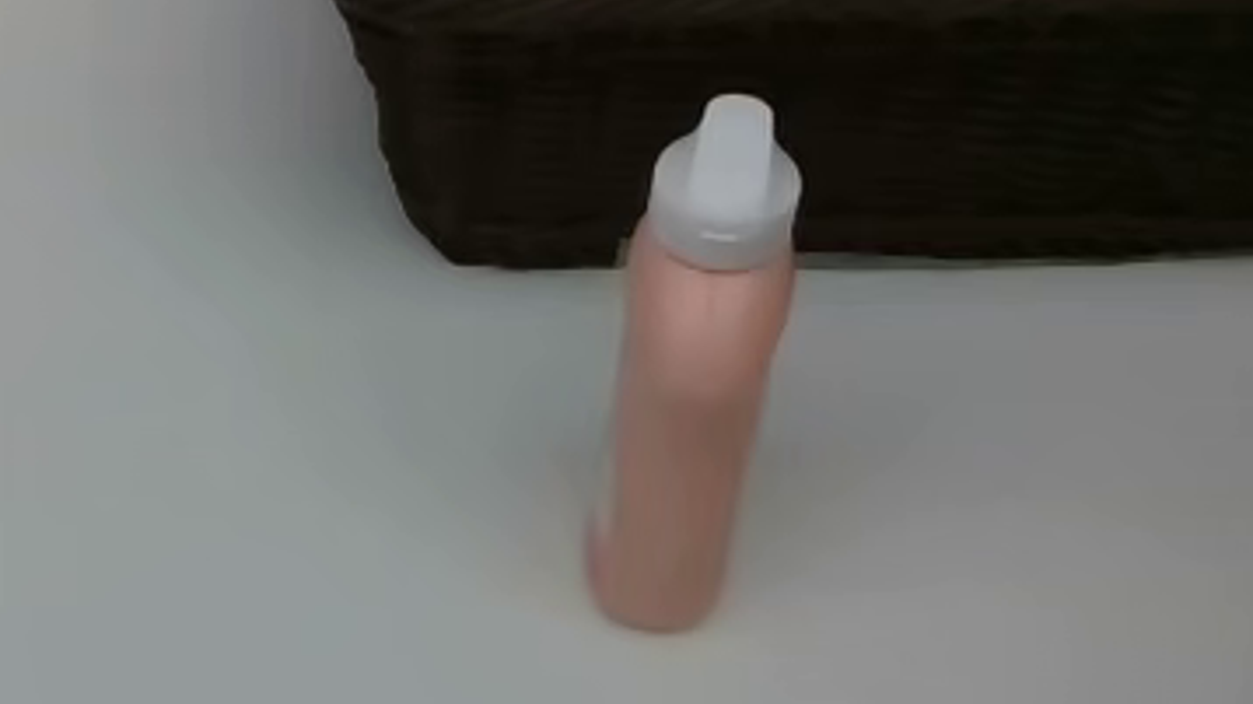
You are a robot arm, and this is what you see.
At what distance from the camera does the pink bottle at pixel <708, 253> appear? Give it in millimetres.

393

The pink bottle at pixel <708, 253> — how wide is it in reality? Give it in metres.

0.028

